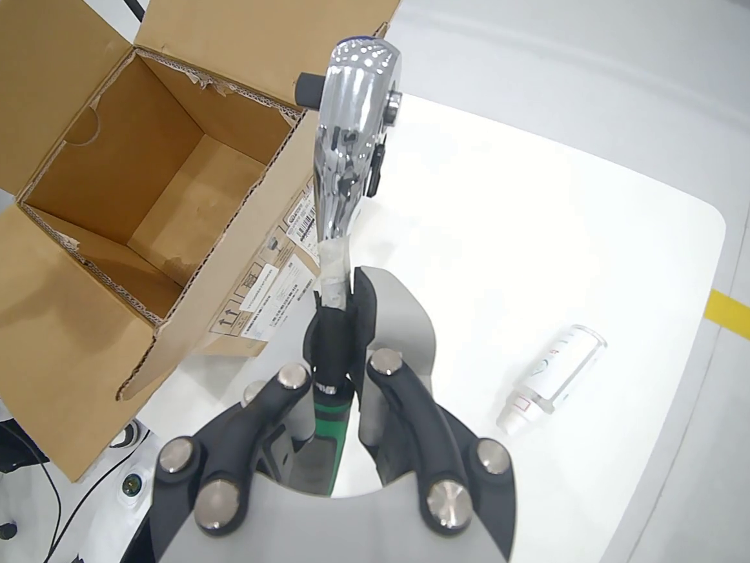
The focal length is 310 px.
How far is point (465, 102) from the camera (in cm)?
114.7
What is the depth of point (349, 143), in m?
0.086
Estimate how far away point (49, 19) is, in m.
0.306
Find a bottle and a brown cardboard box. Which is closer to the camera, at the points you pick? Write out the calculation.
Bottle: pixel (551, 380), depth ≈ 30.7 cm
Brown cardboard box: pixel (155, 164), depth ≈ 46.0 cm
Depths: 30.7 < 46.0
Closer: bottle
